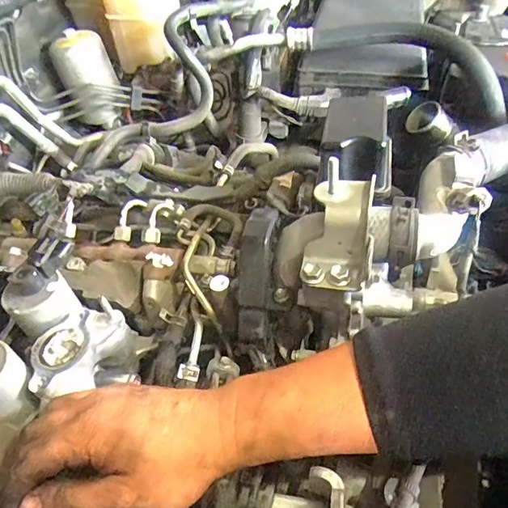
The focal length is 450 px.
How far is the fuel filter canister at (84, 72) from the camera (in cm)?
69.3
